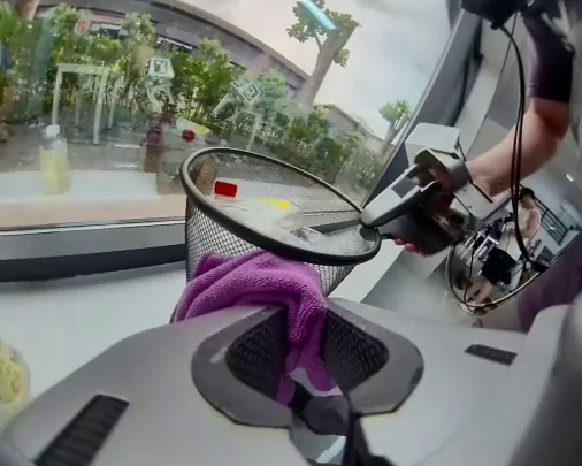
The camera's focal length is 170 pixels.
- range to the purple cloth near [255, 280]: 0.091 metres.
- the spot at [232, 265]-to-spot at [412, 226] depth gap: 0.096 metres.
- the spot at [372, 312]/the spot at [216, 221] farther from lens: The spot at [216, 221].
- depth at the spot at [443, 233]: 0.185 metres.
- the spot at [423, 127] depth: 0.192 metres.
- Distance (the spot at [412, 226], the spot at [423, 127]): 0.156 metres.
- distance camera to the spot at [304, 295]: 0.089 metres.
